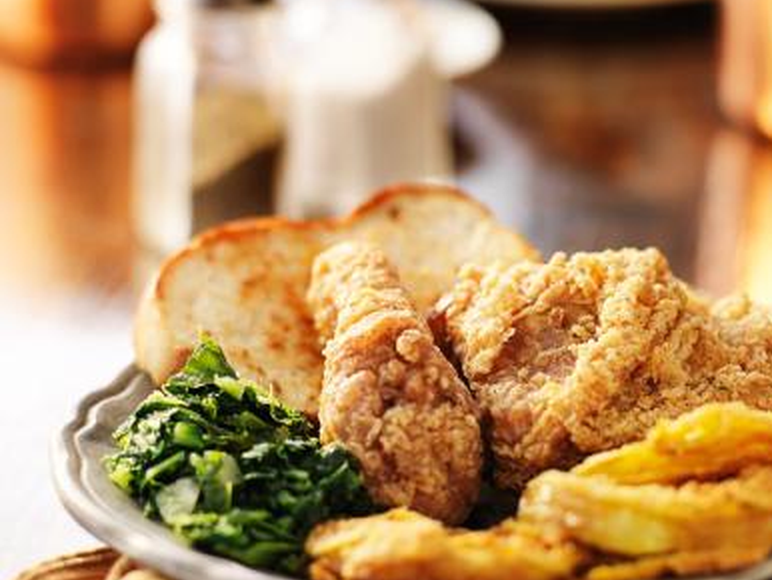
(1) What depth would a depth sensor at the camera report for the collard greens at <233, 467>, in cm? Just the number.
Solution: 93.1
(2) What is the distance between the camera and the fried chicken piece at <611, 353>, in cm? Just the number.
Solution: 96.4
